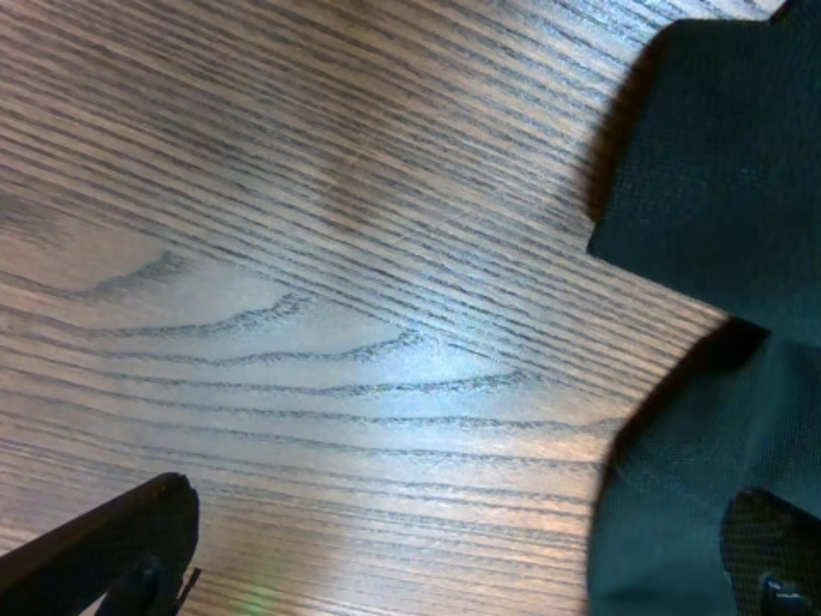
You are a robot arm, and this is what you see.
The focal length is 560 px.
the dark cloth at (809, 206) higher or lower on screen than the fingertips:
Higher.
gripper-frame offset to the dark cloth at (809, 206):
7.2 cm to the right, then 4.1 cm up, then 4.0 cm forward.
